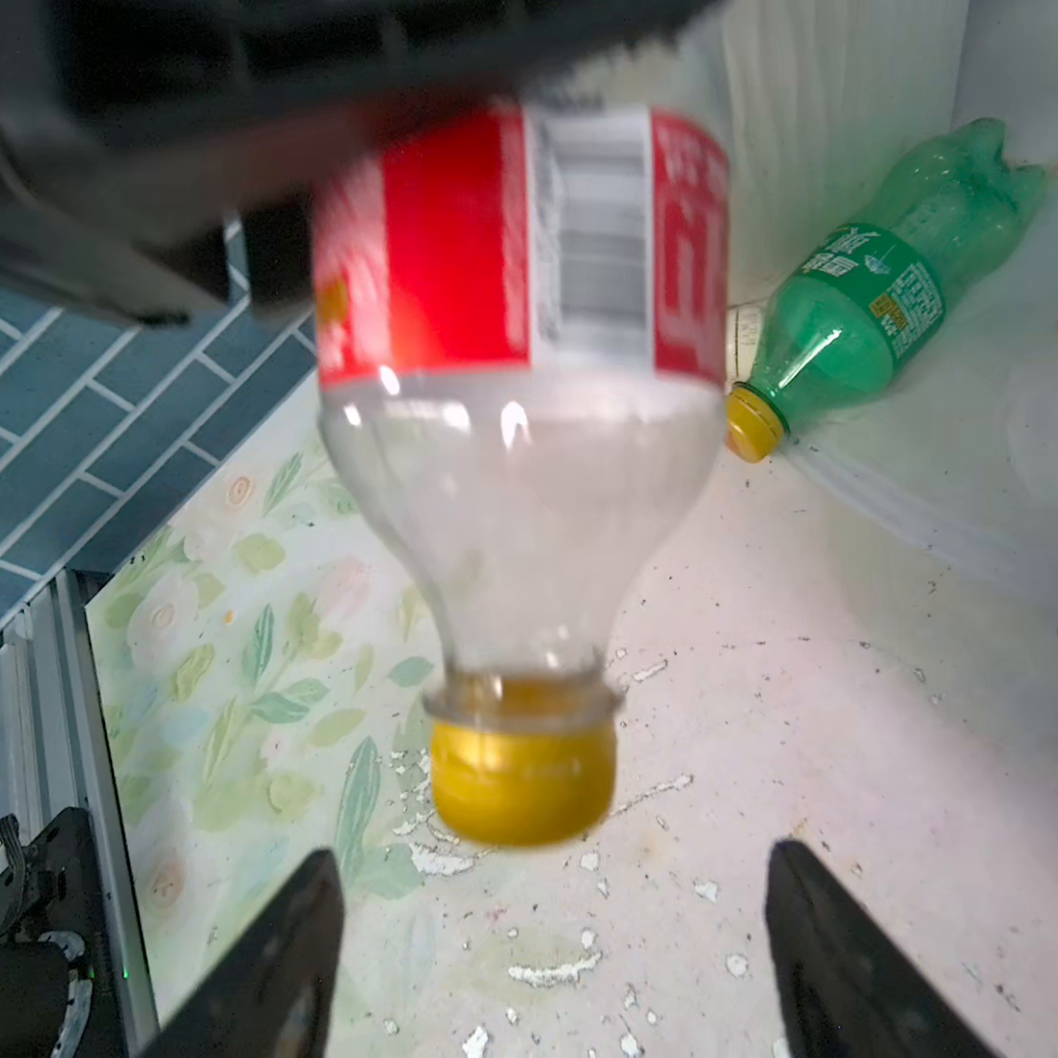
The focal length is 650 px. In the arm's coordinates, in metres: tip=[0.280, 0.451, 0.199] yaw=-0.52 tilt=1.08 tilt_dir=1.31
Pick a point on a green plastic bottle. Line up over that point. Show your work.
Green plastic bottle: at (874, 288)
Going straight down, the gripper lands at: (539, 880)
Offset right in the picture ≈ 0.091 m
Offset up in the picture ≈ 0.198 m
Picture right, in the arm's axes = (cos(yaw), sin(yaw)) = (cos(-0.52), sin(-0.52)) = (0.868, -0.497)
Picture up, in the arm's axes = (-sin(yaw), cos(yaw)) = (0.497, 0.868)
Move = offset right × picture right + offset up × picture up = 0.091 × (0.868, -0.497) + 0.198 × (0.497, 0.868) = (0.177, 0.127) m
Target = tip + move = (0.280, 0.451) + (0.177, 0.127) = (0.457, 0.578) m
Length of the move = √(0.177² + 0.127²) = 0.218 m
Already lined up (within 0.02 m)? 0.218 ≥ 0.02, so no
